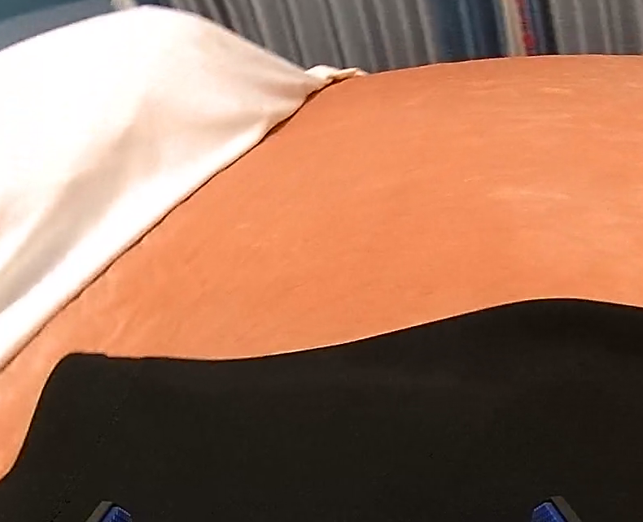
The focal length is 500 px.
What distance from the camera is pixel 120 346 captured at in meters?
0.415

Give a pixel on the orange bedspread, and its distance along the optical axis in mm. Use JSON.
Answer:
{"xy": [534, 188], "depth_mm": 485}

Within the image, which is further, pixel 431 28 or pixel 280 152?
pixel 431 28

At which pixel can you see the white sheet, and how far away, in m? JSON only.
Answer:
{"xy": [5, 212], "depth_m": 0.579}

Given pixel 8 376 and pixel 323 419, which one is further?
pixel 8 376

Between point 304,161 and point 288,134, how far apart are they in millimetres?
278

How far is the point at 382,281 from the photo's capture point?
38.7cm

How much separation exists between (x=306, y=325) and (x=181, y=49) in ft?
2.623

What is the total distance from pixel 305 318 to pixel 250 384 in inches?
4.09

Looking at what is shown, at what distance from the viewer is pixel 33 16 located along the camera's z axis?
1591mm

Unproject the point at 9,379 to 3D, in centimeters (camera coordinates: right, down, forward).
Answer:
(-31.6, 10.3, 42.8)

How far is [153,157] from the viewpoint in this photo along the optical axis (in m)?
0.774

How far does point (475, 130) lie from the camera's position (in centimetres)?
72.7

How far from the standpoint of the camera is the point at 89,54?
0.804 metres

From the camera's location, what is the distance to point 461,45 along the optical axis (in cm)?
183.0

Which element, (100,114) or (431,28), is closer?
(100,114)

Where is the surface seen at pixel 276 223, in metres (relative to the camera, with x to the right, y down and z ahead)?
(-0.051, -0.043, 0.569)

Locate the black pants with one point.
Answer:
[412, 513]

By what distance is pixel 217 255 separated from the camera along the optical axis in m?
0.536

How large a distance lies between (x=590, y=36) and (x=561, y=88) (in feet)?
3.215
